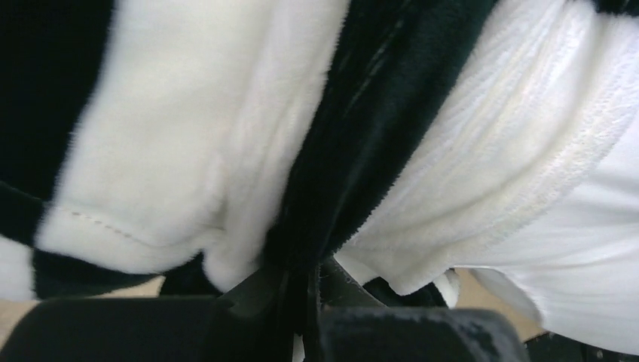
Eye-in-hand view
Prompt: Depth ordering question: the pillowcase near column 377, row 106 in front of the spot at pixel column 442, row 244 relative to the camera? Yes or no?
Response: Yes.

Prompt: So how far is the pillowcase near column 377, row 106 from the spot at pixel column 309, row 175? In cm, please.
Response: 3.1

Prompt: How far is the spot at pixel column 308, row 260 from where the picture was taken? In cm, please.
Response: 10.4

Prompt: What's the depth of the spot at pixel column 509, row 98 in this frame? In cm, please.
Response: 10.8

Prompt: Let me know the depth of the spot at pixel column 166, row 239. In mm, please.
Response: 116

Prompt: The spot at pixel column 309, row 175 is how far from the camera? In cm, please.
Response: 10.7

